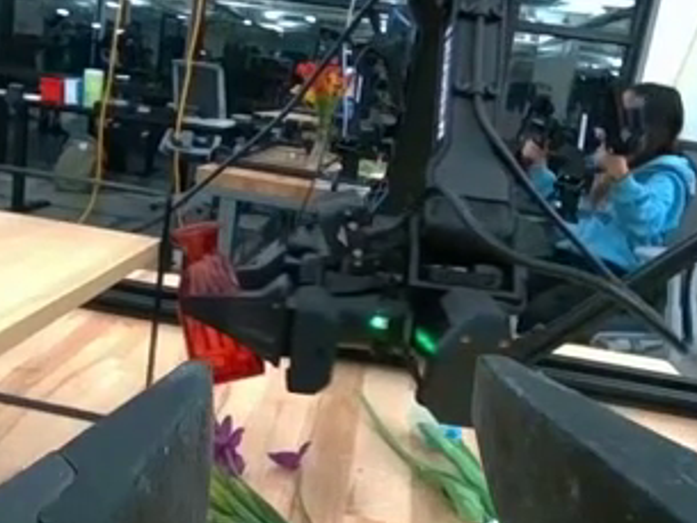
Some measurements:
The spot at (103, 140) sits 4525 millimetres from the camera.
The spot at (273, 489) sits 497 millimetres from the camera.
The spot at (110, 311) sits 787 millimetres from the camera.
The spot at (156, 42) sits 4545 millimetres from the camera.
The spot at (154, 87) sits 4587 millimetres from the camera.
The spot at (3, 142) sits 4654 millimetres from the camera.
